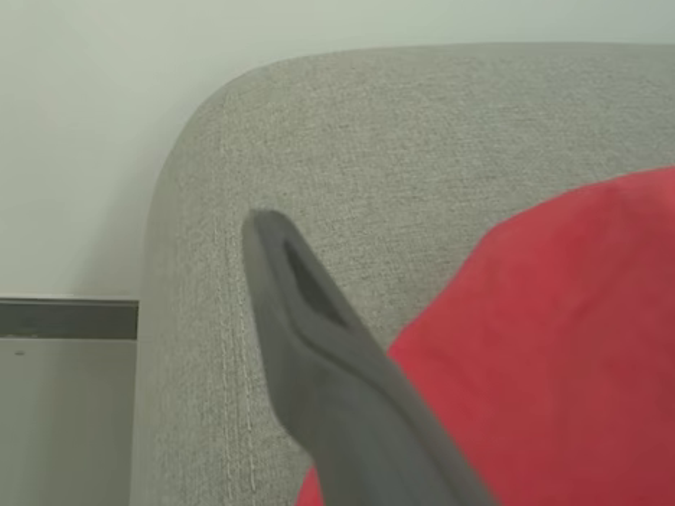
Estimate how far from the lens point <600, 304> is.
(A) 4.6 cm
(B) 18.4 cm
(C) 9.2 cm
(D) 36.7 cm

B

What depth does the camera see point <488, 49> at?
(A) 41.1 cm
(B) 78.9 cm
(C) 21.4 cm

A

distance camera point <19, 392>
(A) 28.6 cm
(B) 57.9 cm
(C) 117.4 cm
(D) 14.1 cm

B

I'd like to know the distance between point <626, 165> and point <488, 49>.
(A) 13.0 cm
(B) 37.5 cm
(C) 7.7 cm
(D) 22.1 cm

A

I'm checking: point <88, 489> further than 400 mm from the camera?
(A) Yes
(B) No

A

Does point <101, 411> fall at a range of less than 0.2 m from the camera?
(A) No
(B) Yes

A

